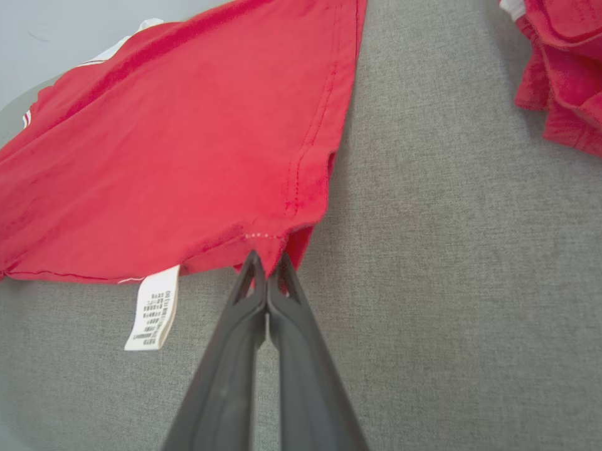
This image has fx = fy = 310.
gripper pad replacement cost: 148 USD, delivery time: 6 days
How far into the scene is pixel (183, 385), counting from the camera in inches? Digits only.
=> 6.9
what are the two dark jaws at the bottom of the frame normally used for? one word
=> Gripping
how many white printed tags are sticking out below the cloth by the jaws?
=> There is one white printed tag.
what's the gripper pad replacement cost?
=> The gripper pad replacement costs 148 USD.
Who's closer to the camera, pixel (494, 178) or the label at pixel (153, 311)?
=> label at pixel (153, 311)
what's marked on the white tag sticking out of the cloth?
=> lines of dark print
